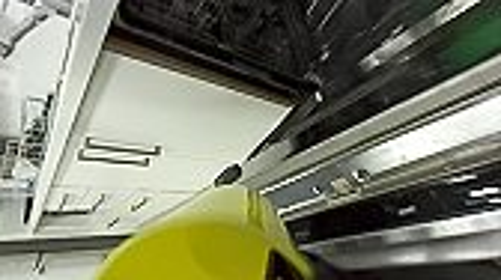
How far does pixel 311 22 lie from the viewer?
919mm

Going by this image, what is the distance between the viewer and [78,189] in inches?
49.44

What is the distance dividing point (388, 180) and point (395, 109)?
57 mm

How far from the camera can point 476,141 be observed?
19.2 cm

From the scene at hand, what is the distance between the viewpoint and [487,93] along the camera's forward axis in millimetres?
164

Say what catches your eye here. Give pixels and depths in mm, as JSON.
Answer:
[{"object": "lime-yellow bowl", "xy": [204, 239], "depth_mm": 149}, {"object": "dishwasher", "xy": [388, 141], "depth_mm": 203}]

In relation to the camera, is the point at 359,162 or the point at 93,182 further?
the point at 93,182

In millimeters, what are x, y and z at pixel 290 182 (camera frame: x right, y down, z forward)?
(42, 44, 277)

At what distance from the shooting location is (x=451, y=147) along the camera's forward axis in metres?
0.19

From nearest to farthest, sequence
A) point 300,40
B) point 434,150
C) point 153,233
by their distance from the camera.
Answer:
1. point 153,233
2. point 434,150
3. point 300,40

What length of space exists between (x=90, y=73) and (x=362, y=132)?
530 millimetres

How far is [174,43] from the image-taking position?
60.8 centimetres

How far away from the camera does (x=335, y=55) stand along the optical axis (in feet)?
2.74

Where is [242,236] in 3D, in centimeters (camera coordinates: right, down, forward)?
(-0.4, 5.4, 14.9)

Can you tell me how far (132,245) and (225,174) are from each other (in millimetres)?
332

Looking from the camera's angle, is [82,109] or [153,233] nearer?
[153,233]

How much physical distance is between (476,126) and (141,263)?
21.9 centimetres

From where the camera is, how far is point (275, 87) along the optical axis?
780 mm
